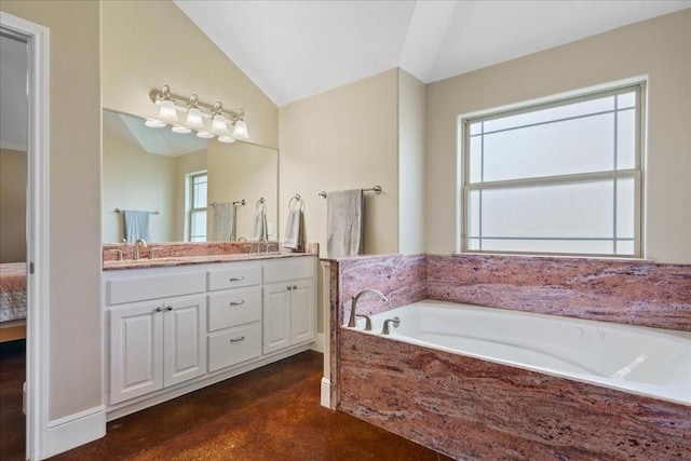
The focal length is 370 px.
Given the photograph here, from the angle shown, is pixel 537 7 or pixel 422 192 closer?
pixel 537 7

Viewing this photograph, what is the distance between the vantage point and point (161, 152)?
2865 millimetres

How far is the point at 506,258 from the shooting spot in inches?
111

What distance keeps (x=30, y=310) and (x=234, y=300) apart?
116cm

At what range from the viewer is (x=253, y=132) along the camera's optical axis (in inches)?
136

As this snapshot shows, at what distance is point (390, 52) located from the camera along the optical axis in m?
2.80

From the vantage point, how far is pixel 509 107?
9.48ft

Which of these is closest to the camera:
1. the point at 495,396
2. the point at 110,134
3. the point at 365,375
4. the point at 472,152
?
the point at 495,396

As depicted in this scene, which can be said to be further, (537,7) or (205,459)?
(537,7)

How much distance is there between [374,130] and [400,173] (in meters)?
0.43

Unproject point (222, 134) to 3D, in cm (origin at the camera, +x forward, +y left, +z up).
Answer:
(314, 103, 81)

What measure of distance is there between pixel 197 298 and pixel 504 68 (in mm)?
2810

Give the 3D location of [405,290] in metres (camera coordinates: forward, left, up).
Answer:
(2.95, -0.47, -0.48)

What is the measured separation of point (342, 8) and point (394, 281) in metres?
2.00

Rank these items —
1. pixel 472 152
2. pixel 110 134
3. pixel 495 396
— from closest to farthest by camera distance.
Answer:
pixel 495 396
pixel 110 134
pixel 472 152

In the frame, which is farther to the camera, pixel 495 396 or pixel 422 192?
pixel 422 192

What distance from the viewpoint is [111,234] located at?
2.54 meters

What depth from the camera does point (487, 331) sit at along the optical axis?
8.96 ft

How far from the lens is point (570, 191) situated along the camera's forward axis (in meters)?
2.69

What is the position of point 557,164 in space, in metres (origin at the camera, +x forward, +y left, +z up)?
(2.73, -1.56, 0.48)

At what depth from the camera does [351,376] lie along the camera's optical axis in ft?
7.29

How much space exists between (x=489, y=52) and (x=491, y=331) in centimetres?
210

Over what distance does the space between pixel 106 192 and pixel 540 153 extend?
3.12 m
